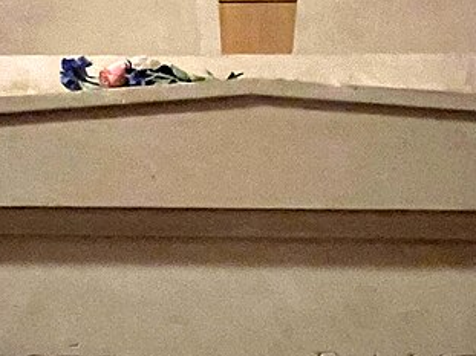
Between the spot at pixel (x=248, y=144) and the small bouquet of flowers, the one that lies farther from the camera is the small bouquet of flowers.
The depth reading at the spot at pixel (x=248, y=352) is 6.2 feet.
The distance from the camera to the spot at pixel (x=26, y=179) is 6.1 feet.
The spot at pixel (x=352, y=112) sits 6.0 feet from the camera.
